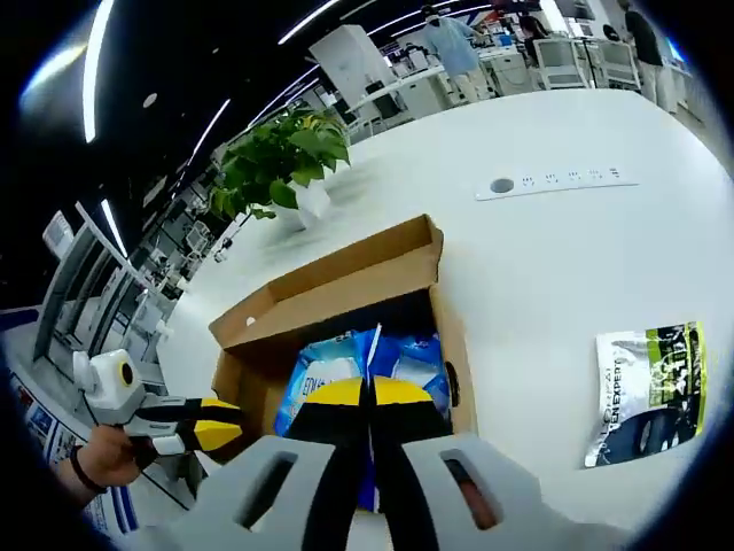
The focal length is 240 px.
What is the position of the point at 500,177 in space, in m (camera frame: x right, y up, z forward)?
(0.220, 0.156, 0.337)

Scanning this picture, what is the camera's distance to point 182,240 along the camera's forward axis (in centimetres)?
445.0

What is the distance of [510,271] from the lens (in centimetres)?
23.5

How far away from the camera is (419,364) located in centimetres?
17.2

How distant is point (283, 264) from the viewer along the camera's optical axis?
545mm

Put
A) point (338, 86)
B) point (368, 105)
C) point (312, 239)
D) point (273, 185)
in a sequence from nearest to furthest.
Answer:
1. point (273, 185)
2. point (312, 239)
3. point (368, 105)
4. point (338, 86)

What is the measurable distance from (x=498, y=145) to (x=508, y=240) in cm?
28.1

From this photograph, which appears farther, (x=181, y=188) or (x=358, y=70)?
(x=181, y=188)

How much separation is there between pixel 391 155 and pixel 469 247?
466 mm

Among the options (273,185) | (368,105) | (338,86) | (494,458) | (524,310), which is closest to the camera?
(494,458)

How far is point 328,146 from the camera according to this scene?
0.48 meters

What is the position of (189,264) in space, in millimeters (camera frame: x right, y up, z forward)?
(-4036, 146, 4391)

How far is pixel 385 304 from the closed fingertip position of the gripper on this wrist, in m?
0.07

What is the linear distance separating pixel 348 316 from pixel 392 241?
0.495 ft

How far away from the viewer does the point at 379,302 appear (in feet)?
0.62

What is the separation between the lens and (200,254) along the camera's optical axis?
428.2cm

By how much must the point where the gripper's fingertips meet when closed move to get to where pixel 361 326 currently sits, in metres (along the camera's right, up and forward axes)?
(-0.017, 0.007, 0.081)

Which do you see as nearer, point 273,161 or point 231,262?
point 273,161

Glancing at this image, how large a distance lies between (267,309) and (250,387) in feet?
0.47

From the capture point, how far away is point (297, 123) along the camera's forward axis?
0.46m

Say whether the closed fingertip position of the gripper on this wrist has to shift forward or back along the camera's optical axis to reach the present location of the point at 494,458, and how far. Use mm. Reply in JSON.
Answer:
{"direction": "back", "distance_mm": 83}

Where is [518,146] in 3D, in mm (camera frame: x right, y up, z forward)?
(297, 246, 363)

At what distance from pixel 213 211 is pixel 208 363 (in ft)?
1.24

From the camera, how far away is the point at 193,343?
0.60 m

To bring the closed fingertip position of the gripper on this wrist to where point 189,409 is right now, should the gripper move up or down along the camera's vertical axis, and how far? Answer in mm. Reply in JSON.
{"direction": "down", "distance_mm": 92}

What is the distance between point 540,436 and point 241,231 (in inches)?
50.52

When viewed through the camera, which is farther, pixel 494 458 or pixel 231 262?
pixel 231 262
